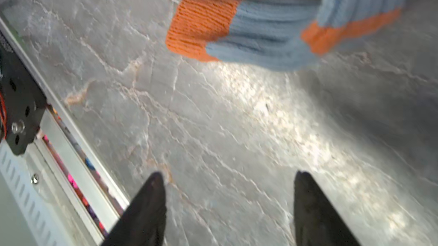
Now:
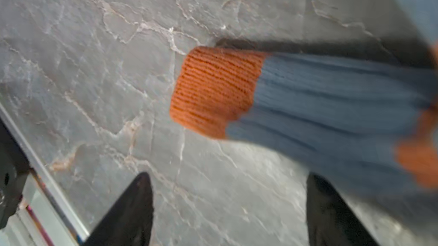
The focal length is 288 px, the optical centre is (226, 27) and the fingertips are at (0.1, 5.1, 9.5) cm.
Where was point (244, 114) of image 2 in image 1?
[220, 38]
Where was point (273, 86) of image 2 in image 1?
[244, 20]
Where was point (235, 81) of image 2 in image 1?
[216, 18]
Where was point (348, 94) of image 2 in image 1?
[291, 19]
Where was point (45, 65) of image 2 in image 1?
[64, 15]
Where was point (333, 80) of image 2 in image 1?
[284, 11]
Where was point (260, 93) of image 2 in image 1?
[234, 24]
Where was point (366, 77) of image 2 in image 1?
[305, 7]
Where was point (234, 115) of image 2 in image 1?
[213, 38]
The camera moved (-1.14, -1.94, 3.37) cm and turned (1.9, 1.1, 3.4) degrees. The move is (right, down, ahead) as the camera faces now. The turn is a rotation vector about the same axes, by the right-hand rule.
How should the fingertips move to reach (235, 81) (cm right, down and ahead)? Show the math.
Match in image 1: (216, 18)
Lens distortion: small, but non-square pixels can throw off triangulation
Estimated depth ~ 12.3 cm
Right of the camera ~ 0.4 cm
Down from the camera ~ 2.1 cm
Offset = (right, down, depth) - fingertips = (0.4, 2.1, 12.3) - (0.1, 5.1, 9.5) = (0.3, -3.0, 2.8) cm
Between the fingers? no
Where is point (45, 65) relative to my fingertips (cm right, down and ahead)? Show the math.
Match in image 1: (64, 15)
Lens distortion: small, but non-square pixels can throw off triangulation
Estimated depth ~ 21.6 cm
Right of the camera ~ -13.6 cm
Down from the camera ~ 2.7 cm
Offset = (right, down, depth) - fingertips = (-13.6, 2.7, 21.6) - (0.1, 5.1, 9.5) = (-13.7, -2.4, 12.1) cm
Between the fingers? no
